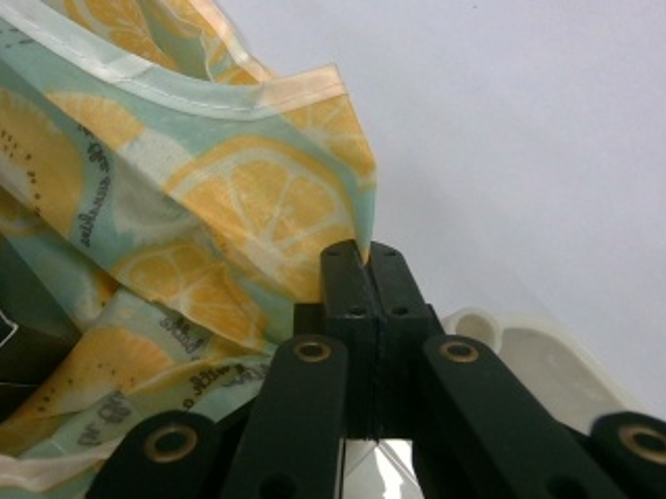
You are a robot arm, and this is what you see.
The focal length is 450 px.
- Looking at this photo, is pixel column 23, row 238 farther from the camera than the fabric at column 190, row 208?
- yes
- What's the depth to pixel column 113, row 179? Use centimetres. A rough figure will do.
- Pixel column 113, row 179 sits about 11 centimetres away.
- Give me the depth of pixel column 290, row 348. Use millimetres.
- Roughly 72 millimetres.
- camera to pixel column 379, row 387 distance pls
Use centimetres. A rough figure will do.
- Roughly 8 centimetres.
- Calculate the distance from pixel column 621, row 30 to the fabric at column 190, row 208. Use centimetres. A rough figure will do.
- It comes to 25 centimetres.
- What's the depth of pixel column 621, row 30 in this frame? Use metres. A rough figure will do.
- 0.24 metres or so.
